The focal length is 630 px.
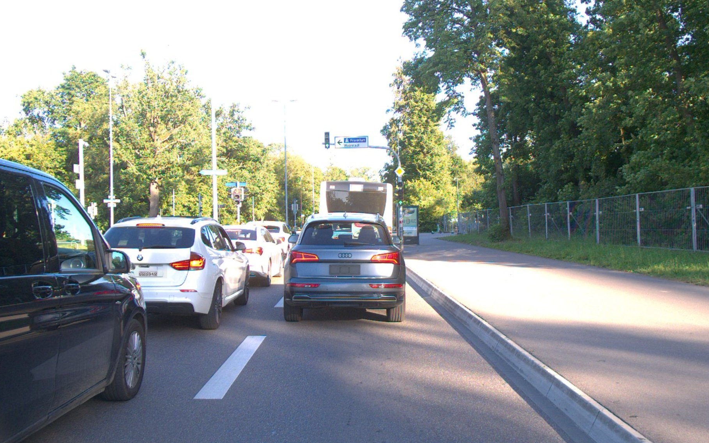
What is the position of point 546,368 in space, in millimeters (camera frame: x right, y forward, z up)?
(1854, 6035, -1348)

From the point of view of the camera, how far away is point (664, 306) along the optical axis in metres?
9.36

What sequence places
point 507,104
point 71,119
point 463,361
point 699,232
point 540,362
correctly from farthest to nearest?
point 71,119 > point 507,104 > point 699,232 > point 463,361 > point 540,362

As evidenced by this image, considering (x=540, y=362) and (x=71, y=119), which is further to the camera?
(x=71, y=119)

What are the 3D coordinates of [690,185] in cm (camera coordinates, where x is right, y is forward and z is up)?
(1021, 1895, 105)

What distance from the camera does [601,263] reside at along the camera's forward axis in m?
17.3

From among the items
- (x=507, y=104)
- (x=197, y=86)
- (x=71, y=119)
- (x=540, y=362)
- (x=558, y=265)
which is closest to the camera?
(x=540, y=362)

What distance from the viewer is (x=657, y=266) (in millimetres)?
14680

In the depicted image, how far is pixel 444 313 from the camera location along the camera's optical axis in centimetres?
1051

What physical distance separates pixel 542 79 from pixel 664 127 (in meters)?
11.5

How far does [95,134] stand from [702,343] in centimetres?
7517

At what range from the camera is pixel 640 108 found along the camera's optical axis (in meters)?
23.6

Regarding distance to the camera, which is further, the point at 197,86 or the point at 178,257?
the point at 197,86

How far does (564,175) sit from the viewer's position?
3301 centimetres

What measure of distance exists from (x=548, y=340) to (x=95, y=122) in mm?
73537

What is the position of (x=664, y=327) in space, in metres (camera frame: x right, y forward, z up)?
(3.85, 7.75, -1.25)

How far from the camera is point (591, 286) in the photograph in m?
12.2

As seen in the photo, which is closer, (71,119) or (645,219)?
(645,219)

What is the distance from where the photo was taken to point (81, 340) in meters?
4.27

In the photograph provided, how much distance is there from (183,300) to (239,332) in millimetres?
958

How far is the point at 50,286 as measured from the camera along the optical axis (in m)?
3.76

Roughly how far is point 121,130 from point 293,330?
59.5 m

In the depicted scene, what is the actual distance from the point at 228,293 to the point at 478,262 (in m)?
12.1
